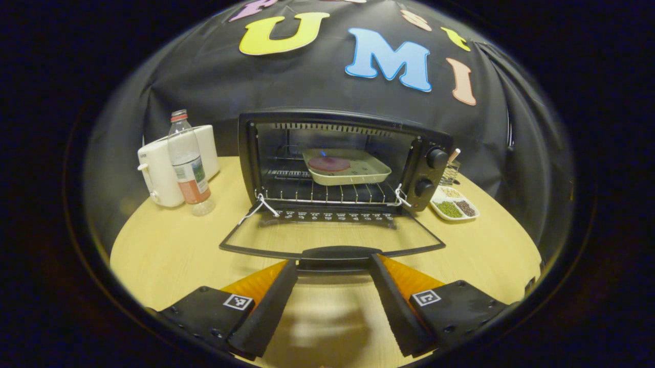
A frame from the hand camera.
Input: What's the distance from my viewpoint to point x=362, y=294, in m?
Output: approximately 0.175 m
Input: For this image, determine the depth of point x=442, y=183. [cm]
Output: approximately 43.7 cm
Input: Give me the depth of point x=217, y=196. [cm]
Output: approximately 34.2 cm
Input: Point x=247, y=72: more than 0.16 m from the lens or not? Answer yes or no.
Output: yes
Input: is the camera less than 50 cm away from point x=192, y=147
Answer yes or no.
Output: yes
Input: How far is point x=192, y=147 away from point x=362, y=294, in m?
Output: approximately 0.388 m
